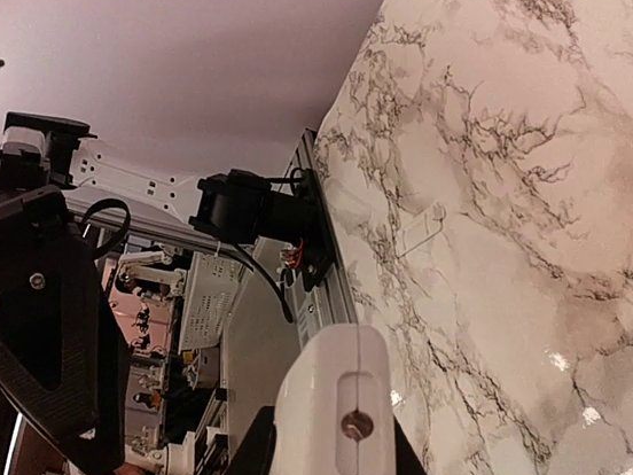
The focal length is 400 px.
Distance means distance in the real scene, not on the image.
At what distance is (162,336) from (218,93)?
3.37m

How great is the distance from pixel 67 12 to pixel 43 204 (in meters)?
0.54

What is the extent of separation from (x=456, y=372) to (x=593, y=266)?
11.0 cm

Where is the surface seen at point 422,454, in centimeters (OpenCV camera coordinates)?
(7.2, 14.9, 23.7)

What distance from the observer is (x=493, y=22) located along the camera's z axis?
10.20 inches

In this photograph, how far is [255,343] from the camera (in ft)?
2.18

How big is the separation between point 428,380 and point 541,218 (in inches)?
5.21

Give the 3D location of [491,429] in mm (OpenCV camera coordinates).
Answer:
(99, 110, 192)

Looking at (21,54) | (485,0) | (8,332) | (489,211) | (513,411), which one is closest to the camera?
(8,332)

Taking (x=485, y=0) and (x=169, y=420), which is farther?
(x=169, y=420)

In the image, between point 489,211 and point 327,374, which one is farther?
point 489,211

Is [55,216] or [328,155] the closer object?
[55,216]

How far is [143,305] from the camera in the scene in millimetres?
3679

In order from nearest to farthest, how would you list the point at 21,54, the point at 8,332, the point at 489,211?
1. the point at 8,332
2. the point at 489,211
3. the point at 21,54

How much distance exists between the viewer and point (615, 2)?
0.15 m

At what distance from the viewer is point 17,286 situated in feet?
0.39

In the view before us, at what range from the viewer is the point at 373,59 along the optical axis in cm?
47.1

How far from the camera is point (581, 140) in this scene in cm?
17.7

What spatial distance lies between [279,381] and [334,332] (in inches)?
18.93

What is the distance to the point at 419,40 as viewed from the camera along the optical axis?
0.37 metres

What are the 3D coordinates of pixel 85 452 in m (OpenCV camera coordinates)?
(-0.078, 0.074, 0.105)

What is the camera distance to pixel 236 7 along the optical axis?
511 millimetres

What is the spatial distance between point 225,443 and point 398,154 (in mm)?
636
